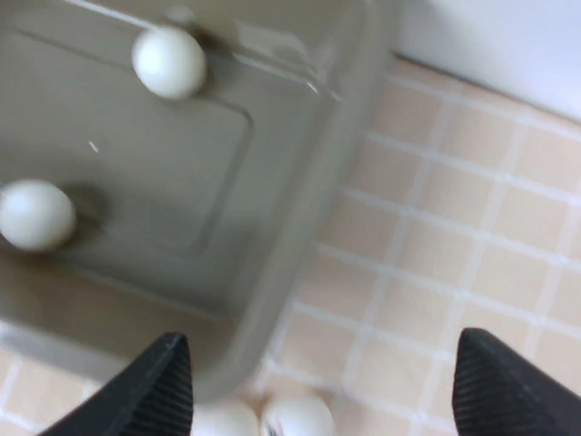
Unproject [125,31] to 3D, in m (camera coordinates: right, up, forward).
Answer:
(-0.105, 0.120, 0.358)

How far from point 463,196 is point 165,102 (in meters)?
0.195

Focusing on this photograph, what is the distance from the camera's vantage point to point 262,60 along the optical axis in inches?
13.80

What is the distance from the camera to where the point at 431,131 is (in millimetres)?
341

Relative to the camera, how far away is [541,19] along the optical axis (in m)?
0.270

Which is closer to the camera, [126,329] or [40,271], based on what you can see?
[126,329]

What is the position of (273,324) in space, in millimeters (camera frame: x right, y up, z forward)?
(-7, -47, 242)

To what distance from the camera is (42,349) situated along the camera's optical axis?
0.793 ft

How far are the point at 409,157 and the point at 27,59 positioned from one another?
0.822 ft

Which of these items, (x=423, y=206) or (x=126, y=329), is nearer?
(x=126, y=329)

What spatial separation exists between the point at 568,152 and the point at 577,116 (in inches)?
0.93

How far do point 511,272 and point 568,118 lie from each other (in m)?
0.103

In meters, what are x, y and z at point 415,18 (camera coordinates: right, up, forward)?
(0.071, 0.113, 0.314)

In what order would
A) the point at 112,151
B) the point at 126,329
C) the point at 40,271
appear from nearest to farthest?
the point at 126,329, the point at 40,271, the point at 112,151

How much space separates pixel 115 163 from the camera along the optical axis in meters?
0.347

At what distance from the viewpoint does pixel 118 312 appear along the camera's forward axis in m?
0.294

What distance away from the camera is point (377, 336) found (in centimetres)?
32.8

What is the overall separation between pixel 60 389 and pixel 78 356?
110mm

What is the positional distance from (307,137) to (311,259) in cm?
7.5

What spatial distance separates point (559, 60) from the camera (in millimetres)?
298

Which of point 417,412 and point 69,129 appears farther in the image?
point 69,129

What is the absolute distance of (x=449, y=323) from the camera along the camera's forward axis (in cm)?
32.8

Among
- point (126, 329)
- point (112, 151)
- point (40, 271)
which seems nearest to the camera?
point (126, 329)
